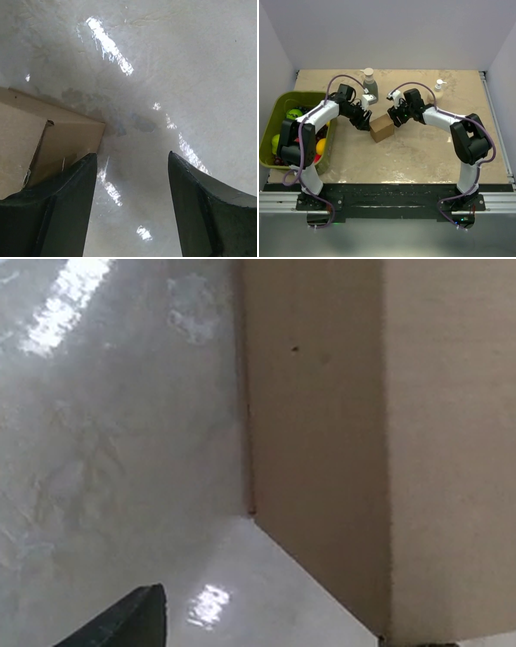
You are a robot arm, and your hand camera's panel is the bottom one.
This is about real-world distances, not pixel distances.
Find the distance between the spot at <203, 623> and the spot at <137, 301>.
They're about 3.9 inches apart.
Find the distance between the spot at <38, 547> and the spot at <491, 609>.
They're about 5.4 inches apart.
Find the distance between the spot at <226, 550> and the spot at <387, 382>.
They're about 4.9 inches apart.
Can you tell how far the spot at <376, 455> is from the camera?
I'd say 4.1 inches.
